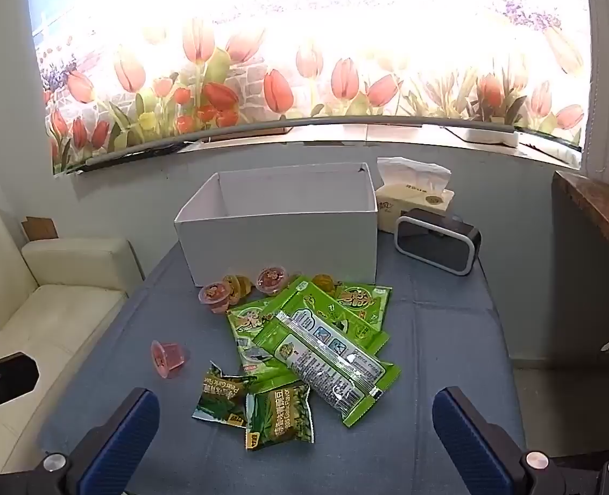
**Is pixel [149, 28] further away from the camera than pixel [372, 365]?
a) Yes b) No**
a

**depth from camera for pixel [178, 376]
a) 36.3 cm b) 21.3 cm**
a

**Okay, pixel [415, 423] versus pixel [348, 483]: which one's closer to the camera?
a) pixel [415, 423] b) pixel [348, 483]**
b

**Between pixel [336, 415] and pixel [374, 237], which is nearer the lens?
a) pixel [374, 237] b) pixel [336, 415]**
b

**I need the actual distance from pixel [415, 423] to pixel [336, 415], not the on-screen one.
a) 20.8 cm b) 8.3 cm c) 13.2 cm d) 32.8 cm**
b

